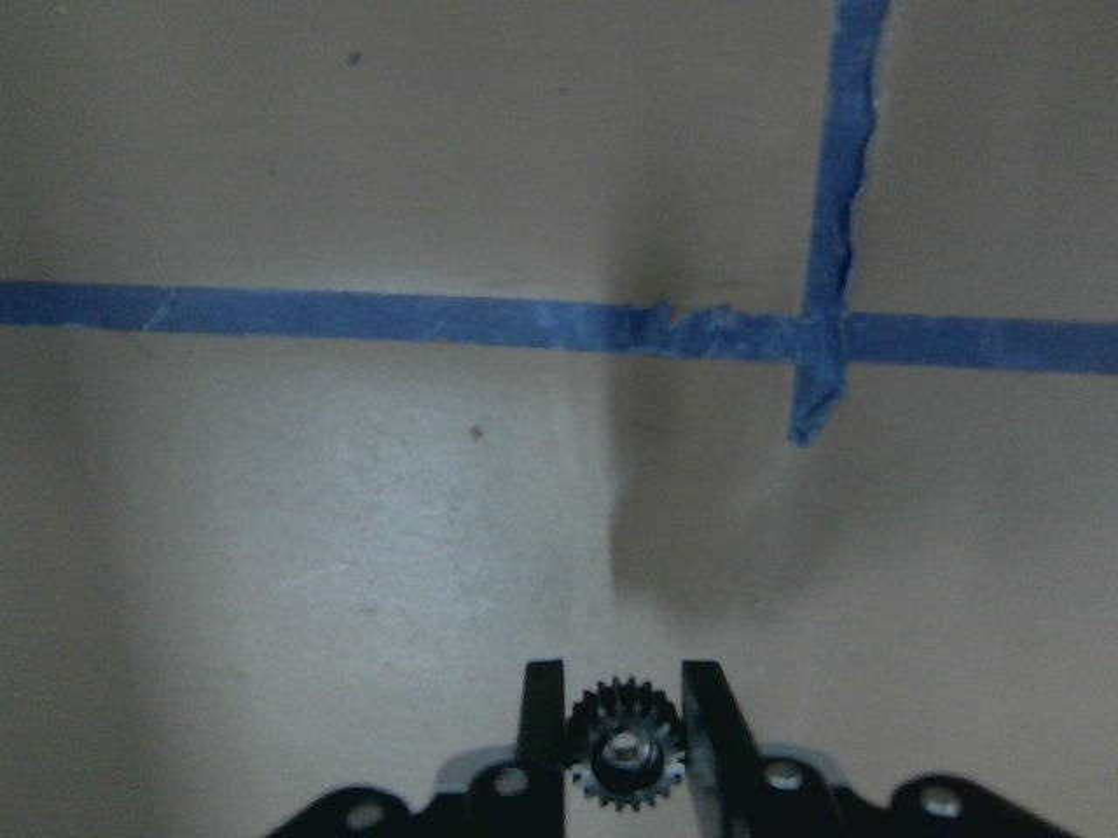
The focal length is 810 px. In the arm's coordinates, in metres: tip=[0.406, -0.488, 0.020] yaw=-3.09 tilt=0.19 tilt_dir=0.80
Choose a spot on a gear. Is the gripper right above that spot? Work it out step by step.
Gear: pixel (622, 728)
Going straight down, the gripper lands at: (624, 716)
Offset right in the picture: about 0.000 m
Offset up in the picture: about 0.003 m
Picture right, in the arm's axes = (cos(yaw), sin(yaw)) = (cos(-3.09), sin(-3.09)) = (-0.999, -0.052)
Picture up, in the arm's axes = (-sin(yaw), cos(yaw)) = (0.052, -0.999)
Move = offset right * picture right + offset up * picture up = 0.000 * (-0.999, -0.052) + 0.003 * (0.052, -0.999) = (0.000, -0.003) m
Goal = tip + move = (0.406, -0.488) + (0.000, -0.003) = (0.406, -0.491) m
Distance to move = sqrt(0.000^2 + (-0.003)^2) = 0.003 m
Lined up (within 0.02 m)? 0.003 < 0.02, so yes
